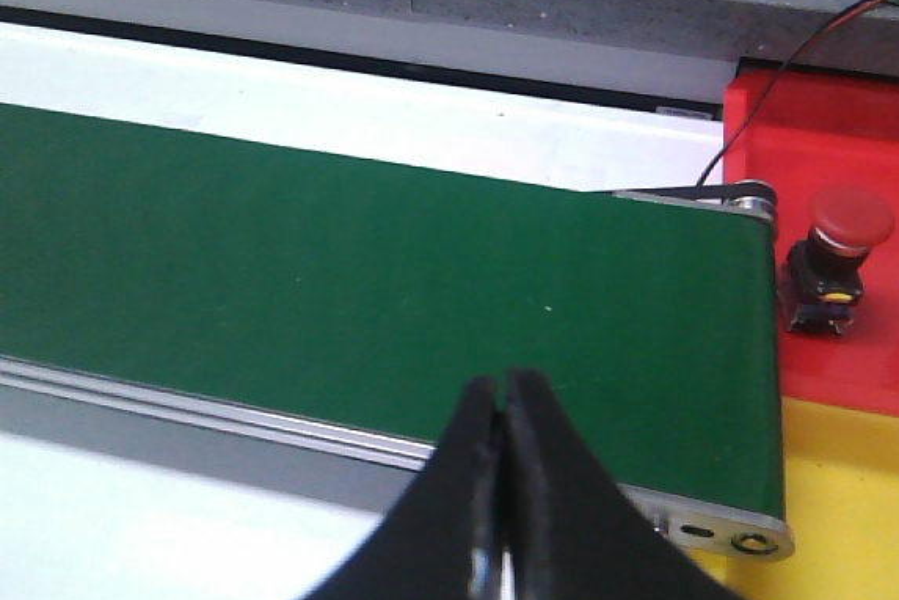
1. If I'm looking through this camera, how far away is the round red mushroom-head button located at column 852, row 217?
360 mm
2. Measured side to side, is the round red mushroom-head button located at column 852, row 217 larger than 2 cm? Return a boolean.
True
